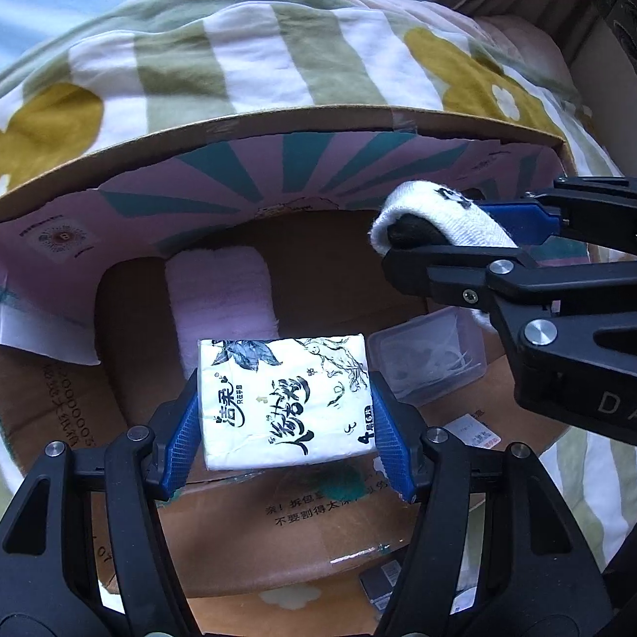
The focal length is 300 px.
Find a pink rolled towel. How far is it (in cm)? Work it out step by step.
Position in the image: (220, 288)
Endpoints: (172, 317), (271, 297)
Span in the image = sqrt((271 - 172)^2 + (317 - 297)^2) = 101 px
Physical span ≈ 5.2 cm
Depth = focal length * physical span / span in the image = 300 * 5.2 / 101 = 15.4 cm
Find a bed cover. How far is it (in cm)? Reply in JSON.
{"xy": [210, 64], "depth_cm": 20.8}
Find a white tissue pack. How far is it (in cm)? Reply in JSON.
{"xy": [284, 397], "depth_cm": 9.8}
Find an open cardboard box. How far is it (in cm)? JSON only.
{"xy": [44, 422], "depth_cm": 9.0}
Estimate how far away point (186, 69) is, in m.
0.202
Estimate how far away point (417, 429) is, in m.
0.078
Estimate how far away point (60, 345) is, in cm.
11.4
